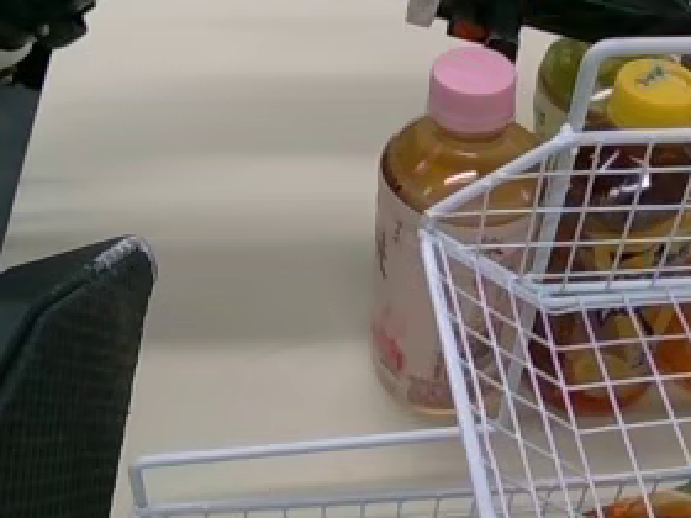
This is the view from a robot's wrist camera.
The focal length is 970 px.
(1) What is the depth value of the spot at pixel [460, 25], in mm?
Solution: 357 mm from the camera.
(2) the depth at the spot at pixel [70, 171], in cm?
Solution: Maybe 51.2 cm.
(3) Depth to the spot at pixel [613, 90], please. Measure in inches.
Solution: Its depth is about 12.4 in.
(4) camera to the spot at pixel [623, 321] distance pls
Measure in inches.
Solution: Roughly 14.3 in from the viewpoint.
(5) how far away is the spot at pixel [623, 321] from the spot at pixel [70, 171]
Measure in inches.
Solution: They're about 11.7 in apart.
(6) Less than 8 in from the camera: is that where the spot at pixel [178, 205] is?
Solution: No
